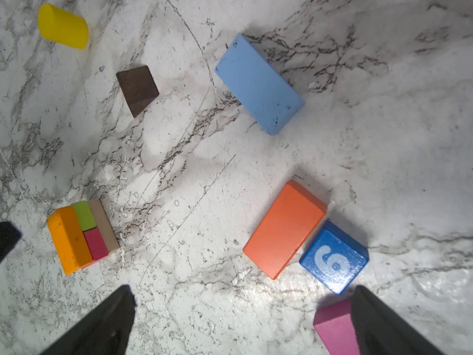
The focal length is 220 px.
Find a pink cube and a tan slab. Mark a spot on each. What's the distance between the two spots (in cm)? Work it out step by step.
Pink cube: pixel (96, 244), depth ≈ 23.0 cm
Tan slab: pixel (103, 225), depth ≈ 24.6 cm
Offset across the image ≈ 1.5 cm
Depth offset = 24.6 − 23.0 = 1.6 cm
Total distance = √(offset across the image² + depth offset²) = √(1.5² + 1.6²) = 2.2 cm
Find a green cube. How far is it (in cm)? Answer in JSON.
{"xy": [85, 214], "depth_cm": 23.5}
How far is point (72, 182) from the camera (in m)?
0.278
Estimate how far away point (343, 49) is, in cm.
13.4
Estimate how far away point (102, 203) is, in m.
0.255
